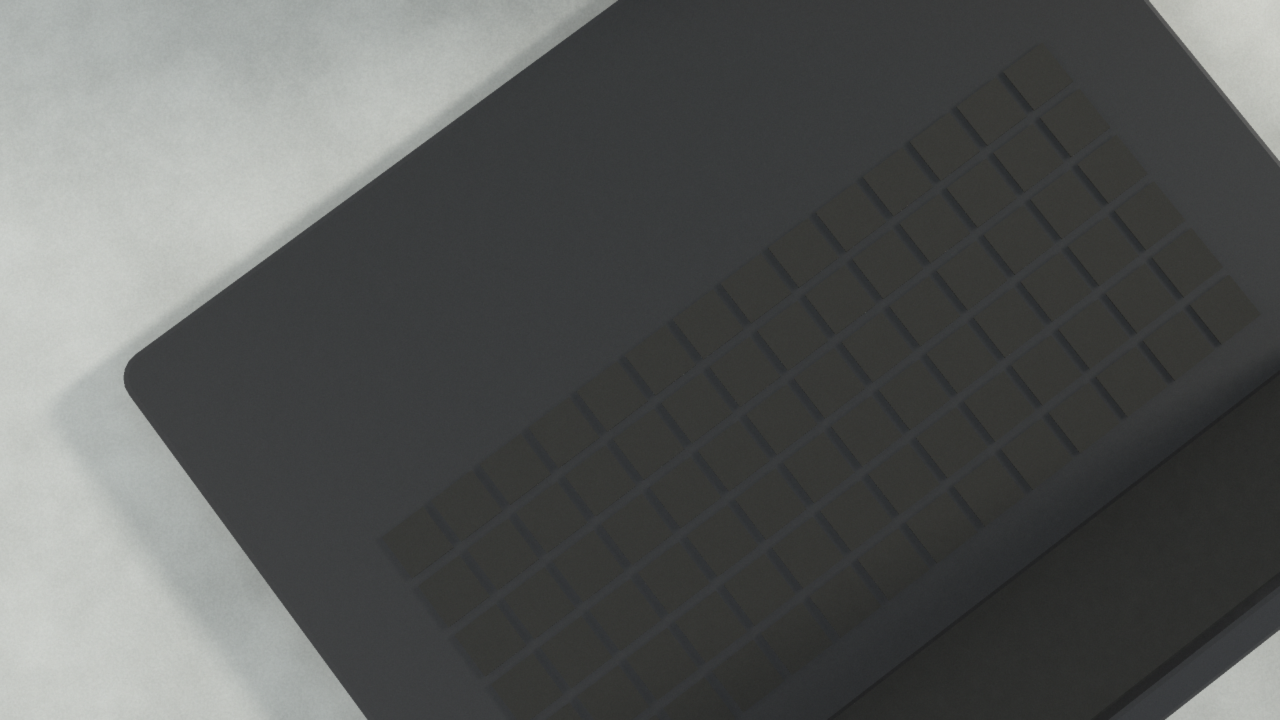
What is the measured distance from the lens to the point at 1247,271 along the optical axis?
2.558 ft

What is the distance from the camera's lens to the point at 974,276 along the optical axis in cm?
77.9

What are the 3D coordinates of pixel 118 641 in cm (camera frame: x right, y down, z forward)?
(-16.4, 8.9, 77.5)

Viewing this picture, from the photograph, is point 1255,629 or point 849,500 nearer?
point 1255,629

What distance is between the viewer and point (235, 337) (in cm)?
77.7

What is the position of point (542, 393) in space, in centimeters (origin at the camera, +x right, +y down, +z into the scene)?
(-3.1, 1.1, 77.4)

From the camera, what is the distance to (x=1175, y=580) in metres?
0.628

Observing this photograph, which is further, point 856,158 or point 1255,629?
point 856,158

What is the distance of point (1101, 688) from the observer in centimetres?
58.4

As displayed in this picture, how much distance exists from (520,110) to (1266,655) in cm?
29.2

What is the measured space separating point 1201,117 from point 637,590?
23.5 cm

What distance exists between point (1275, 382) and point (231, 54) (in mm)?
349

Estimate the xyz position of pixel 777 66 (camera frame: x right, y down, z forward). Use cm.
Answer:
(4.4, -9.4, 79.0)

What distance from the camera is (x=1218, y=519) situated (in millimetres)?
654

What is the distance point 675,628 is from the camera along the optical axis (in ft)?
2.506

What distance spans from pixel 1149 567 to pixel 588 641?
0.187 meters

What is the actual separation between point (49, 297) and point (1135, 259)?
347mm

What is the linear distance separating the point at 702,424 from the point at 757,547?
4.2 centimetres

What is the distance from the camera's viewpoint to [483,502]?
0.768 metres

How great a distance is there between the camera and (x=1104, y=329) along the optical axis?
0.776 meters
